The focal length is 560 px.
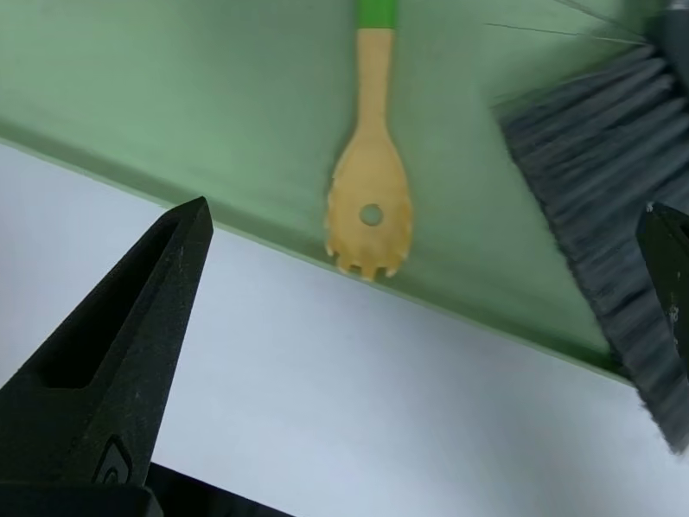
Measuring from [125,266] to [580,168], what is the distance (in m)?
0.155

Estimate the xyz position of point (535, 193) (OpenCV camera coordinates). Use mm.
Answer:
(70, -24, 200)

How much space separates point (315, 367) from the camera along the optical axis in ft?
0.901

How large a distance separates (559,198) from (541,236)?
5.0 centimetres

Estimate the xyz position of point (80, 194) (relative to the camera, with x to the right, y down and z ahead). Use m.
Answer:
(-0.121, -0.029, 0.264)

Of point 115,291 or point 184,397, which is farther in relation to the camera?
point 184,397

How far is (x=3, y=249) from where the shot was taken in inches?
10.93

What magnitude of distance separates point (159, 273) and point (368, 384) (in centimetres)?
19.2

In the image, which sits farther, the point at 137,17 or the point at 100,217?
the point at 100,217

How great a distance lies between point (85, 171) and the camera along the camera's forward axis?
253 mm

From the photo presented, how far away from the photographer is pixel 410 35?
223mm

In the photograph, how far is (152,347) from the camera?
0.091m

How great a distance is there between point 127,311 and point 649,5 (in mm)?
218

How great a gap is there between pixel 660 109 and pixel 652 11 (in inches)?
1.40

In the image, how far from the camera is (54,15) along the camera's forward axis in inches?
9.44

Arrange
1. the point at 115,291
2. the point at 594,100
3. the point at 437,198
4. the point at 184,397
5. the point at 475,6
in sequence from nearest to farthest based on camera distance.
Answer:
1. the point at 115,291
2. the point at 594,100
3. the point at 475,6
4. the point at 437,198
5. the point at 184,397

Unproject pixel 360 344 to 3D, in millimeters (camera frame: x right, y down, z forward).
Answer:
(8, 41, 268)

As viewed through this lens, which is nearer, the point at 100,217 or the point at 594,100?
the point at 594,100

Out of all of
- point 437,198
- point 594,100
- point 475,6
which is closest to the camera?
point 594,100

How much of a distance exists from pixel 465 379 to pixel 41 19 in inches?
9.70

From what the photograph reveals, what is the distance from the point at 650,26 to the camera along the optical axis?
0.189m

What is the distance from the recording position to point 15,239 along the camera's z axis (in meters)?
0.275

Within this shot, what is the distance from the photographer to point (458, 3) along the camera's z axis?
0.217 meters
